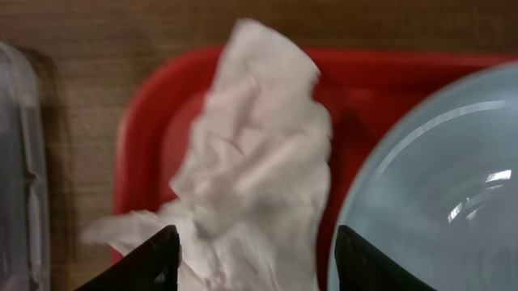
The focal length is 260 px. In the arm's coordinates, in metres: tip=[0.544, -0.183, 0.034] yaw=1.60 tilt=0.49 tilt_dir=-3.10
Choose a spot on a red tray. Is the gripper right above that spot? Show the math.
Red tray: at (146, 106)
Going straight down, the gripper lands at: (257, 225)
Error right in the picture: about -0.051 m
Error up in the picture: about 0.053 m
Picture right, in the arm's axes = (cos(yaw), sin(yaw)) = (cos(1.60), sin(1.60)) = (-0.029, 1.000)
Picture up, in the arm's axes = (-sin(yaw), cos(yaw)) = (-1.000, -0.029)
Move = error right * picture right + error up * picture up = -0.051 * (-0.029, 1.000) + 0.053 * (-1.000, -0.029) = (-0.052, -0.053) m
Goal = tip + move = (0.544, -0.183) + (-0.052, -0.053) = (0.492, -0.236) m
Length of the move = sqrt((-0.052)^2 + (-0.053)^2) = 0.074 m
Lined up (within 0.02 m)? 0.074 >= 0.02, so no
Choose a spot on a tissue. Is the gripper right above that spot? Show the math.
Tissue: at (251, 153)
Going straight down, the gripper lands at: (257, 225)
Error right in the picture: about -0.003 m
Error up in the picture: about 0.031 m
Picture right, in the arm's axes = (cos(yaw), sin(yaw)) = (cos(1.60), sin(1.60)) = (-0.029, 1.000)
Picture up, in the arm's axes = (-sin(yaw), cos(yaw)) = (-1.000, -0.029)
Move = error right * picture right + error up * picture up = -0.003 * (-0.029, 1.000) + 0.031 * (-1.000, -0.029) = (-0.031, -0.004) m
Goal = tip + move = (0.544, -0.183) + (-0.031, -0.004) = (0.513, -0.187) m
Length of the move = sqrt((-0.031)^2 + (-0.004)^2) = 0.031 m
Lined up (within 0.02 m)? 0.031 >= 0.02, so no
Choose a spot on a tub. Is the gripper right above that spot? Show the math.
Tub: at (20, 162)
Going straight down, the gripper lands at: (257, 225)
Error right in the picture: about -0.113 m
Error up in the picture: about 0.026 m
Picture right, in the arm's axes = (cos(yaw), sin(yaw)) = (cos(1.60), sin(1.60)) = (-0.029, 1.000)
Picture up, in the arm's axes = (-sin(yaw), cos(yaw)) = (-1.000, -0.029)
Move = error right * picture right + error up * picture up = -0.113 * (-0.029, 1.000) + 0.026 * (-1.000, -0.029) = (-0.023, -0.114) m
Goal = tip + move = (0.544, -0.183) + (-0.023, -0.114) = (0.521, -0.297) m
Length of the move = sqrt((-0.023)^2 + (-0.114)^2) = 0.116 m
Lined up (within 0.02 m)? 0.116 >= 0.02, so no
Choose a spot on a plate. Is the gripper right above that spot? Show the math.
Plate: at (437, 185)
Going straight down, the gripper lands at: (257, 225)
Error right in the picture: about 0.086 m
Error up in the picture: about 0.017 m
Picture right, in the arm's axes = (cos(yaw), sin(yaw)) = (cos(1.60), sin(1.60)) = (-0.029, 1.000)
Picture up, in the arm's axes = (-sin(yaw), cos(yaw)) = (-1.000, -0.029)
Move = error right * picture right + error up * picture up = 0.086 * (-0.029, 1.000) + 0.017 * (-1.000, -0.029) = (-0.019, 0.086) m
Goal = tip + move = (0.544, -0.183) + (-0.019, 0.086) = (0.525, -0.097) m
Length of the move = sqrt((-0.019)^2 + 0.086^2) = 0.088 m
Lined up (within 0.02 m)? 0.088 >= 0.02, so no
